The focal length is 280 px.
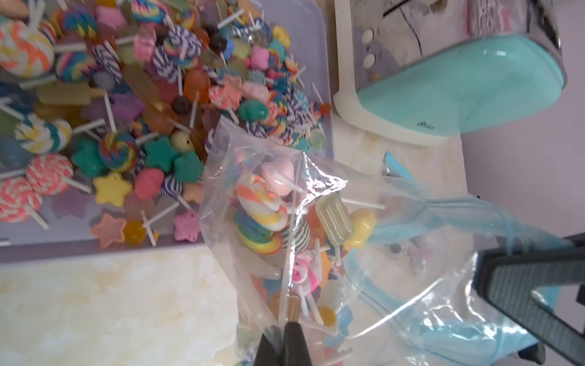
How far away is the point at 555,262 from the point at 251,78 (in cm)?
22.5

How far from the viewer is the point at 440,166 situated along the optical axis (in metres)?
0.55

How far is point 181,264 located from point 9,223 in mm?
110

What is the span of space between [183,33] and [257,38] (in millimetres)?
86

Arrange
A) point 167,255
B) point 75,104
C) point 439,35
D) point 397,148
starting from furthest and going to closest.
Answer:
point 397,148
point 439,35
point 167,255
point 75,104

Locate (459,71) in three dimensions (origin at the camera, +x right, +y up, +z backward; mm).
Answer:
(158, 99, -282)

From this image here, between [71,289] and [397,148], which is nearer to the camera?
[71,289]

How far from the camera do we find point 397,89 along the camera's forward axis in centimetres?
31.0

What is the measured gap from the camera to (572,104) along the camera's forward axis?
58.4 centimetres

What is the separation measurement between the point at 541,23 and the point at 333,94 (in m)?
0.21

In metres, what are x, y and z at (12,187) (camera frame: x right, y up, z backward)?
(-0.165, -0.002, -0.156)

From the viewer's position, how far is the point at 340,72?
343mm

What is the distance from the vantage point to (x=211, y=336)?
0.761 ft

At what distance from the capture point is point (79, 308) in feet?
0.58

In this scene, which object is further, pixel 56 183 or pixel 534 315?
pixel 56 183

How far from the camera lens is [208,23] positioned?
0.26 metres

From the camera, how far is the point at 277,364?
2.95 inches

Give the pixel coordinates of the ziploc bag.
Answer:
[417, 290]
